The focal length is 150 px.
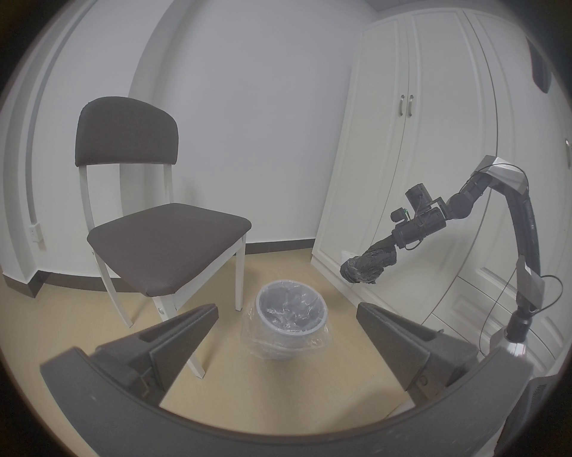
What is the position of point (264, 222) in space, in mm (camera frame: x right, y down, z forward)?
(-152, -40, 1069)

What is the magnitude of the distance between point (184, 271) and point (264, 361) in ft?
1.563

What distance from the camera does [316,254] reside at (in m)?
1.068

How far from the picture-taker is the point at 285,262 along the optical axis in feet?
3.613

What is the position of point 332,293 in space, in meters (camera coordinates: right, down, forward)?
(0.282, 0.392, 0.872)

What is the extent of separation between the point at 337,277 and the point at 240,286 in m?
0.590

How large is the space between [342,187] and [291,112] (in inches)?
22.44

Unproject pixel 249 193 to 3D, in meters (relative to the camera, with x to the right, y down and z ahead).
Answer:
(-0.225, -0.218, 0.938)

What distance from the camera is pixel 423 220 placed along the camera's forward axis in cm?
29.3

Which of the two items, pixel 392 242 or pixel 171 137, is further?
pixel 171 137

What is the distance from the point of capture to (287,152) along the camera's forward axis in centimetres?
93.5

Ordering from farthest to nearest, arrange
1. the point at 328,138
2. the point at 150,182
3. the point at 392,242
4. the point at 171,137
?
the point at 328,138, the point at 150,182, the point at 171,137, the point at 392,242

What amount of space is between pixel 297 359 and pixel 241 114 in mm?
1195

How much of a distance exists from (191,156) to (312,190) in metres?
0.843

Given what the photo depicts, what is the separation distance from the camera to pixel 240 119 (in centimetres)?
72.8

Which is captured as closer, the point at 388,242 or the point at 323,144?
the point at 388,242

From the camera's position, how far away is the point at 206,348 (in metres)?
0.439

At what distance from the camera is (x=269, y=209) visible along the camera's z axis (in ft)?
3.430

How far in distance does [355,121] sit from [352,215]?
0.544 m

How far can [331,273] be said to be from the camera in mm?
946

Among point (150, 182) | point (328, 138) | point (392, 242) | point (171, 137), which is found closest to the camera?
point (392, 242)

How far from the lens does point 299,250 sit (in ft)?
4.299

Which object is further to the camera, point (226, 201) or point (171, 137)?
point (226, 201)
